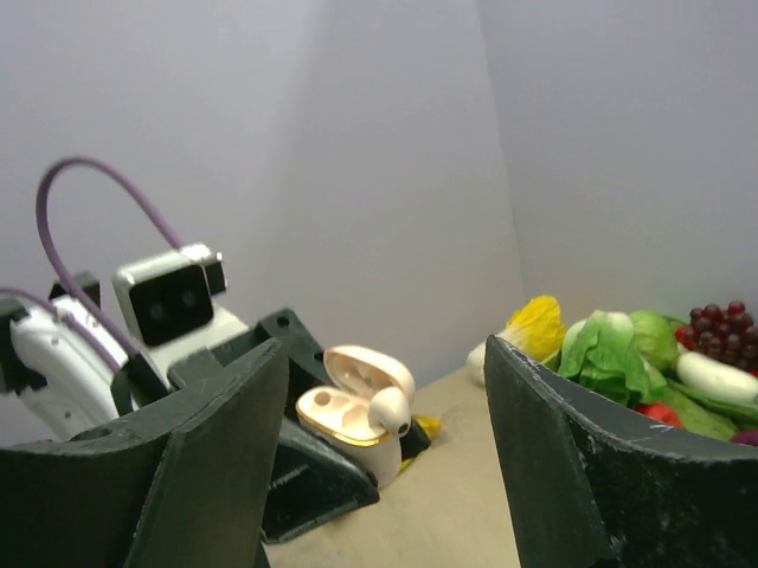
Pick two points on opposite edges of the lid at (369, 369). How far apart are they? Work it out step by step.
True size ≈ 2.1 cm
Endpoints: (361, 396), (376, 351)
Size in the image = sqrt((376 - 361)^2 + (396 - 351)^2) = 47 px
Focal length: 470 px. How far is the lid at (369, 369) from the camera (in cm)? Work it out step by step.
Distance = focal length * true size / size in the image = 470 * 2.1 / 47 = 21.0 cm
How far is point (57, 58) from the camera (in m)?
0.625
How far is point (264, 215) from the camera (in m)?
0.777
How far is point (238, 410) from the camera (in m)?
0.100
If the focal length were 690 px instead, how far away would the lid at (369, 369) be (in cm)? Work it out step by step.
Distance = focal length * true size / size in the image = 690 * 2.1 / 47 = 30.8 cm
